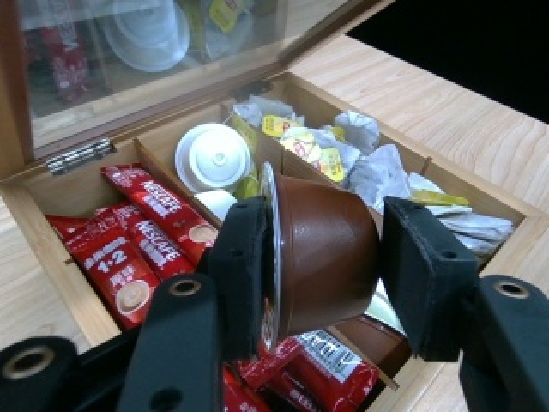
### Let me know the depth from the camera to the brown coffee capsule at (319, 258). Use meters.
0.085 meters

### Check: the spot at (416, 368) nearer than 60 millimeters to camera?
no

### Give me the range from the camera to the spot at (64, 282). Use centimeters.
17.2 centimeters

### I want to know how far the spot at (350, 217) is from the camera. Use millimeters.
94 millimeters

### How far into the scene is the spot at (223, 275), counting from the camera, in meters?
0.074 meters

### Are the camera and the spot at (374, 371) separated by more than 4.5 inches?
yes

